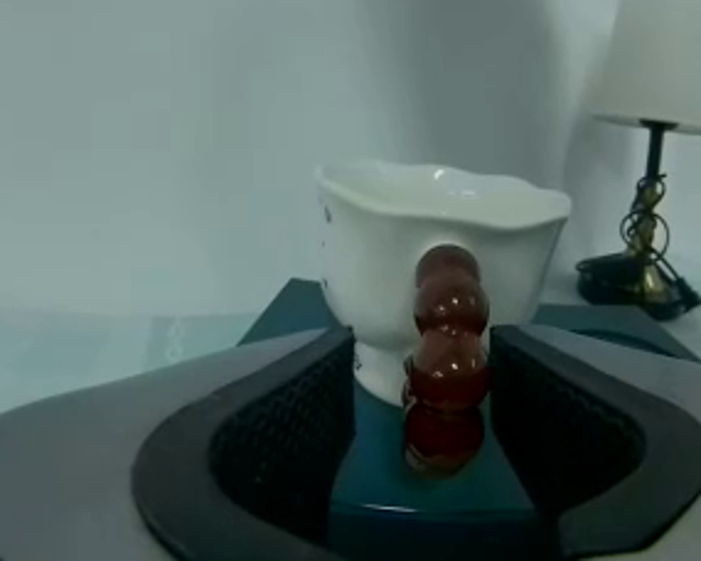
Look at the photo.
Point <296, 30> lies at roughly 24.8cm from the camera.
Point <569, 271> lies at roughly 44.7cm from the camera.
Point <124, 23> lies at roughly 21.2cm from the camera.
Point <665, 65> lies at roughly 23.2cm from the camera.
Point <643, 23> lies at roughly 23.5cm from the camera.
